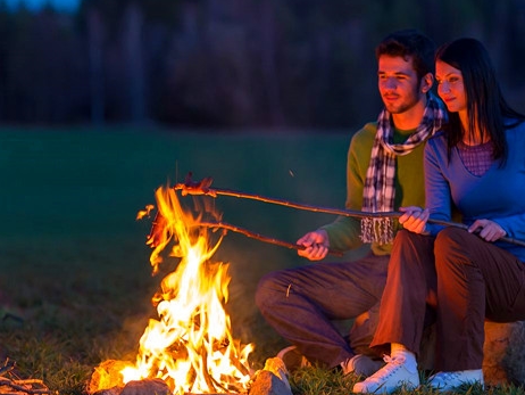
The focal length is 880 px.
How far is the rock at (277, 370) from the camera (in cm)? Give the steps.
Endpoints: (263, 367), (292, 388)
Actual span ~ 17.2 cm
Apparent span = sqrt((292 - 263)**2 + (388 - 367)**2) = 36 px
Distance = focal length * actual span / apparent span = 880 * 17.2 / 36 = 420.4 cm
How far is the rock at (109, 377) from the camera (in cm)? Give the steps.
Endpoints: (86, 391), (132, 364)
Actual span ~ 26.0 cm
Apparent span = sqrt((132 - 86)**2 + (391 - 364)**2) = 53 px
Distance = focal length * actual span / apparent span = 880 * 26.0 / 53 = 431.7 cm
